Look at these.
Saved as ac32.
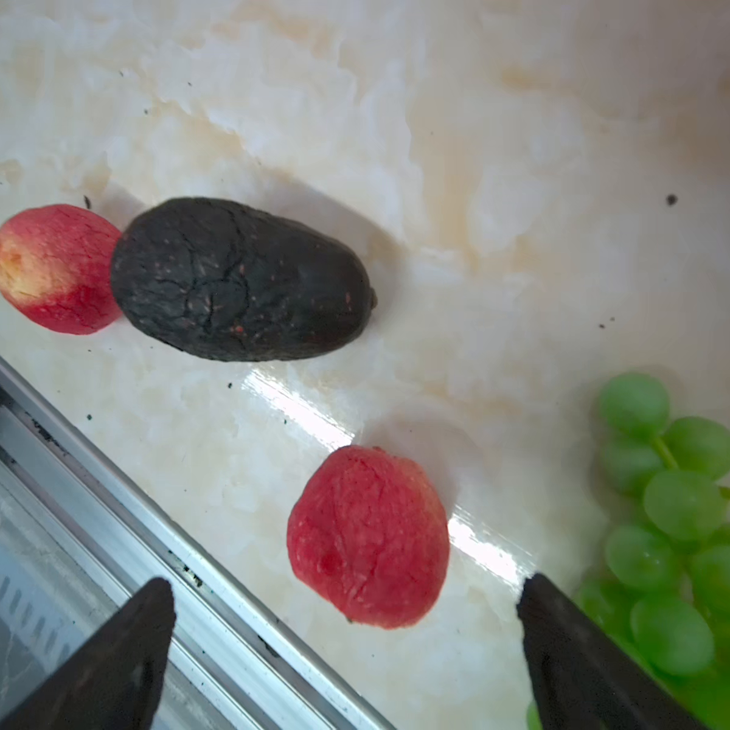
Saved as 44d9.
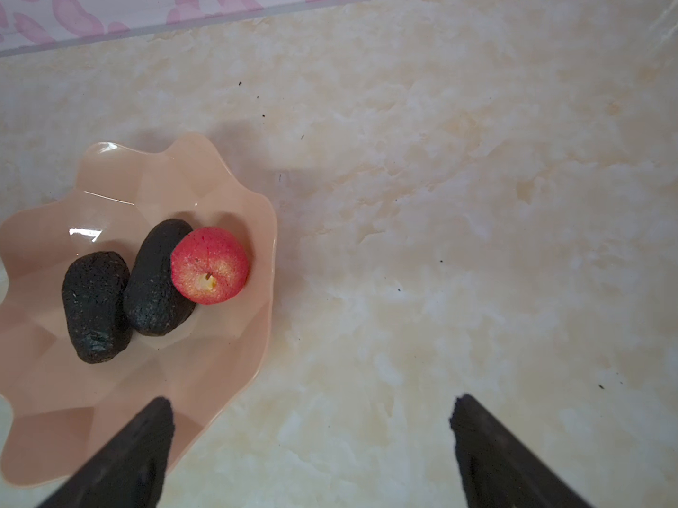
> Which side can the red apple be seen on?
left
